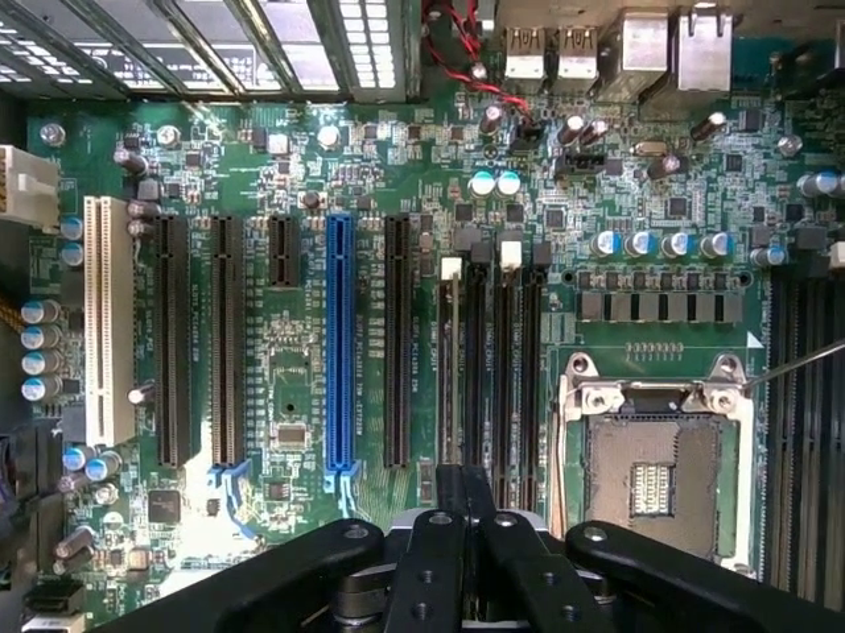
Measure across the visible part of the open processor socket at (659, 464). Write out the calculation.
True span ≈ 7.2 cm
Endpoints: (563, 464), (751, 464)
Span in pixels = 751 - 563 = 188 px
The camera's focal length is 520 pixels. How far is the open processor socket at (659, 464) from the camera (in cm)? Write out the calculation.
Distance = focal length · true span / span in pixels = 520 · 7.2 / 188 = 19.9 cm
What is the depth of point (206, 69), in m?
0.17
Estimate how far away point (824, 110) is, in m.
0.19
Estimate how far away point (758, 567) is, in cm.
19.5
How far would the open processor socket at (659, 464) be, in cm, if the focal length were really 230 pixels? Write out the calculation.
Distance = focal length · true span / span in pixels = 230 · 7.2 / 188 = 8.8 cm
